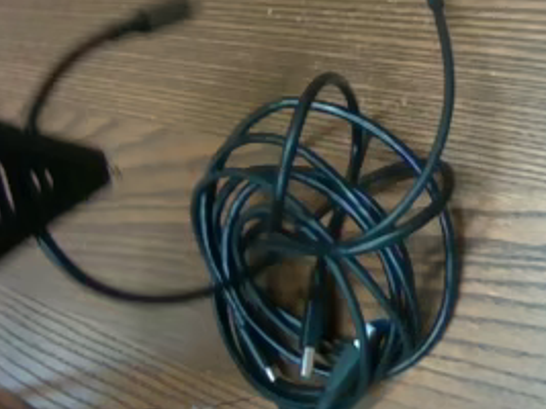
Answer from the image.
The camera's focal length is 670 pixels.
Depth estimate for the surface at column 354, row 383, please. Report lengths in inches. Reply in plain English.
I'd say 11.0 inches.

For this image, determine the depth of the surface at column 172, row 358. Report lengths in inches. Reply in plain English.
Estimated at 14.4 inches.

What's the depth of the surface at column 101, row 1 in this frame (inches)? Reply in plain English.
17.3 inches from the camera.

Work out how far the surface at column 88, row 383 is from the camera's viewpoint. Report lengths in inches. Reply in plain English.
Maybe 16.0 inches.

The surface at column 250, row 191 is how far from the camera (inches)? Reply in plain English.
Depth: 12.6 inches.

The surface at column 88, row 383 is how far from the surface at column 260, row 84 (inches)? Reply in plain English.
Roughly 7.9 inches in a straight line.

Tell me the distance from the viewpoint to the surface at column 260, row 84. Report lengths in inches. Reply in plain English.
13.7 inches or so.

